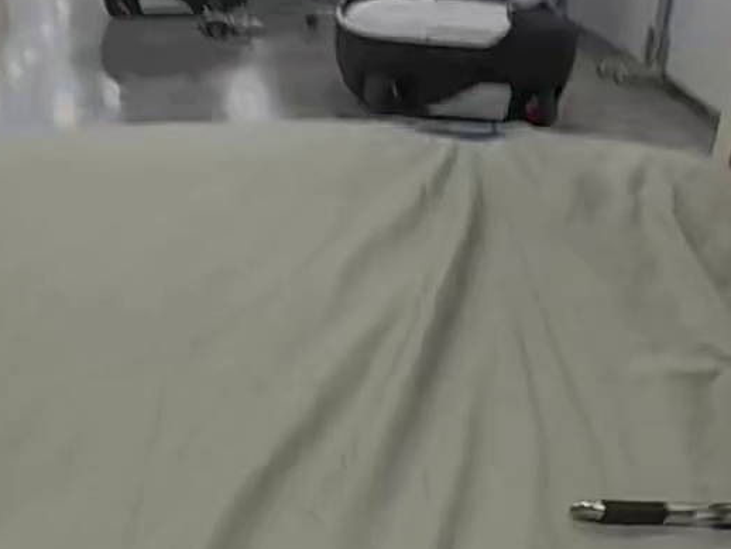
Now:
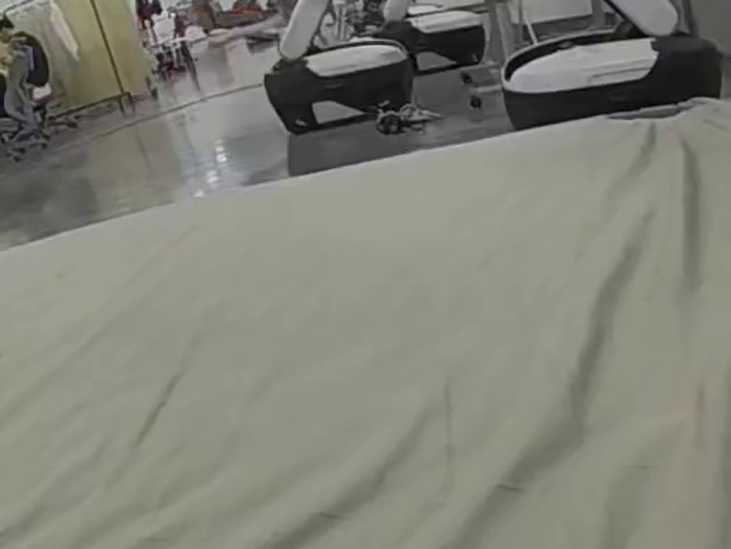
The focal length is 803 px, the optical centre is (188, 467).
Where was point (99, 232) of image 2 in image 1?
out of view
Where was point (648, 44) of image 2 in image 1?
[504, 10]
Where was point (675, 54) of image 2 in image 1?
[529, 29]
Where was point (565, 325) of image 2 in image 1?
[178, 538]
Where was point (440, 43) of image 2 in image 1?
out of view
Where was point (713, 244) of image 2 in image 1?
[442, 412]
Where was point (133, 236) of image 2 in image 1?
out of view
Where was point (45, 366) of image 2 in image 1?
out of view
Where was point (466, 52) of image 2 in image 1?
out of view
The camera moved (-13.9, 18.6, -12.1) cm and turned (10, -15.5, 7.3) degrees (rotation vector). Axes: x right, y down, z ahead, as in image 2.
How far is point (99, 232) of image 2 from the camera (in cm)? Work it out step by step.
Match in image 1: out of view, so can't triangulate
Depth: about 110.6 cm
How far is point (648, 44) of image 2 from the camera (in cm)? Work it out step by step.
Match in image 1: (504, 10)
Lens distortion: too large to triangulate
Depth: about 197.9 cm
